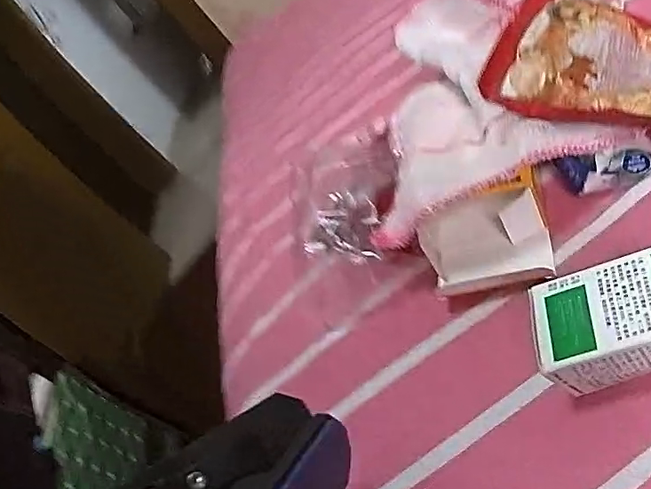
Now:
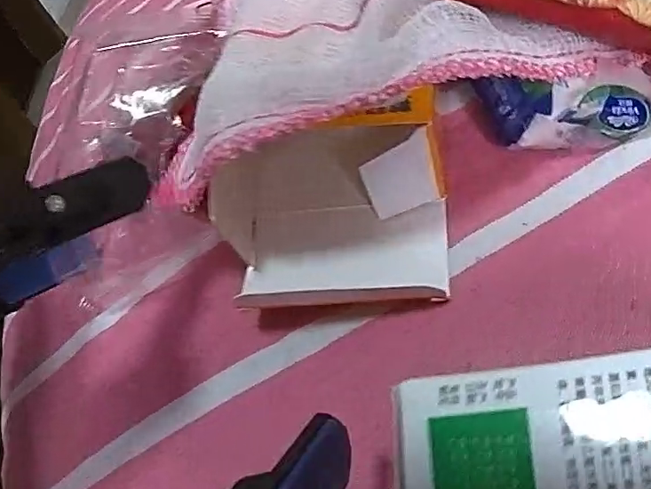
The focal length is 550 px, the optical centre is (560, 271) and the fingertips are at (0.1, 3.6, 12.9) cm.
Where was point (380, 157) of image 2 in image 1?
[509, 208]
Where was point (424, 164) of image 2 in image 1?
[533, 208]
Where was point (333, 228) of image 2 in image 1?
[486, 250]
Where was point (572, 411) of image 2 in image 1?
[603, 281]
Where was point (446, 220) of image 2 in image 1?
[549, 238]
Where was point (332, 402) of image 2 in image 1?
[499, 336]
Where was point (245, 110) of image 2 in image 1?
[433, 189]
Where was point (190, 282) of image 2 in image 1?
[394, 302]
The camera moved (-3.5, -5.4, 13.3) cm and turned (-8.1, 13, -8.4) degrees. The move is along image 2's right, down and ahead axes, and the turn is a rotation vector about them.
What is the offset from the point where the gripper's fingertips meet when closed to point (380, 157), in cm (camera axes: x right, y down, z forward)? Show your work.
Match in image 1: (509, 208)
Lens distortion: too large to triangulate
Depth by eye ~ 15.1 cm
Right of the camera ~ -5.2 cm
Down from the camera ~ -3.3 cm
From the fingertips = (right, down, depth) - fingertips = (-5.2, -3.3, 15.1) - (0.1, 3.6, 12.9) = (-5.3, -6.9, 2.2) cm
If I closed now, would that point be between the fingertips? no
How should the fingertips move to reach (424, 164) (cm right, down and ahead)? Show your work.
Match in image 1: (533, 208)
Lens distortion: small
With the camera's turn undone = (533, 208) rotated by (8.1, -13, 8.4) degrees = (418, 110)
Shift in y = 110 - 164 = -54 px
Pixels from centre = 110 - 271 = -161 px
Depth = (focal length * move down - pixels from centre * move ahead) / shift = (550 * (-5.4) - (-161) * 13.3) / (-54) = (-2970 - (-2141.3)) / (-54) = -828.7 / (-54) = 15.3 cm
Right of the camera = (x - centre x) * depth / focal length = (424 - 560) * 15.3 / 550 = -3.8 cm
Down from the camera = (y - centre y) * depth / focal length = (164 - 271) * 15.3 / 550 = -3.0 cm
From the fingertips = (right, down, depth) - fingertips = (-3.8, -3.0, 15.3) - (0.1, 3.6, 12.9) = (-3.9, -6.6, 2.4) cm
If I closed now, would that point be between the fingertips? no
